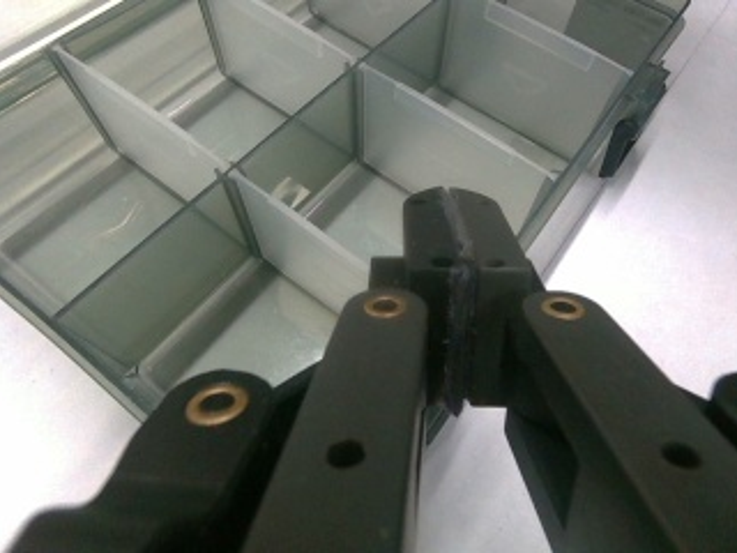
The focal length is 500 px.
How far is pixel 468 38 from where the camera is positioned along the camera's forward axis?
0.16m

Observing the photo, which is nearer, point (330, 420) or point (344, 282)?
point (330, 420)

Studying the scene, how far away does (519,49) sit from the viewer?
0.15 m

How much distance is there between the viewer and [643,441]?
4.8cm

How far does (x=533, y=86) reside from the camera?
16.0 cm

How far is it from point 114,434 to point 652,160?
194 mm

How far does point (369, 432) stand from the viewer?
0.05 meters

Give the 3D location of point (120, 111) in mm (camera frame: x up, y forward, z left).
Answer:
(45, 140, 67)

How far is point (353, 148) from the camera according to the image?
0.16 m

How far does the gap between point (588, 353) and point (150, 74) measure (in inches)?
7.03

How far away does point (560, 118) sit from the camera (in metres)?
0.16

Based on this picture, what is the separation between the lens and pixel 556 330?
2.63 inches

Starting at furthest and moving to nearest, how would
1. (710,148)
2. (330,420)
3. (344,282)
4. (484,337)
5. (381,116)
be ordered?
(710,148) → (381,116) → (344,282) → (484,337) → (330,420)

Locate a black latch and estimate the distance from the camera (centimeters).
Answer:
(620, 139), 15.0 centimeters

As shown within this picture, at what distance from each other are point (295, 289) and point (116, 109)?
69mm

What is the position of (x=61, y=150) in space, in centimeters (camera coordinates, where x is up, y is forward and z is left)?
(4.1, 17.2, 10.1)

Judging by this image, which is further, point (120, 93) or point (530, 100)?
point (530, 100)

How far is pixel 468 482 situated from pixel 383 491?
0.299 ft
